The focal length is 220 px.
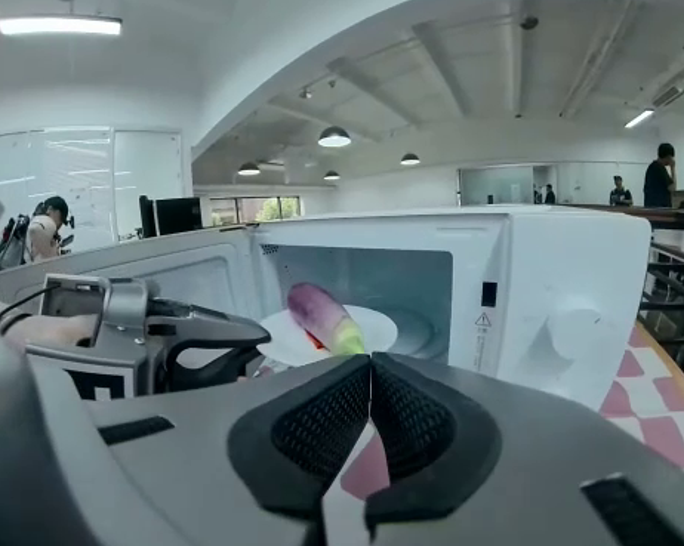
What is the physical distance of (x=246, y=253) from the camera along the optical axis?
1.079ft

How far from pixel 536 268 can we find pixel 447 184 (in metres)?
5.989

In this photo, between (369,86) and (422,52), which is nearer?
(422,52)

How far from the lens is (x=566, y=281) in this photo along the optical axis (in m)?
0.096

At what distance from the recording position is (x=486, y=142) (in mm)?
4251

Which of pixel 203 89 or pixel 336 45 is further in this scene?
pixel 203 89

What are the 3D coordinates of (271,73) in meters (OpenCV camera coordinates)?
(-0.633, -1.582, 1.378)

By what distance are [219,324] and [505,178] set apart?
256.91 inches

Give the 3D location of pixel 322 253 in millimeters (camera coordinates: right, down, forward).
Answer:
(-44, -42, 487)

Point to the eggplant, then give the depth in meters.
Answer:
(322, 314), 0.216 meters

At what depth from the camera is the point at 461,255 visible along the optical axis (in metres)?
0.163

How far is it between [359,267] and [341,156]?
6.426 metres

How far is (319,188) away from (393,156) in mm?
2401

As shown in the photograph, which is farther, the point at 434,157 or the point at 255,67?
the point at 434,157

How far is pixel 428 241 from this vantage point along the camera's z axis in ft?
0.581

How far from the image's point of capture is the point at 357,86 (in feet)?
10.273

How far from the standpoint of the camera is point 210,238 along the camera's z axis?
0.943 ft

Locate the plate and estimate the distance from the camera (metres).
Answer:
[382,330], 0.241 metres

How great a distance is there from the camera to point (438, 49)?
7.164 feet
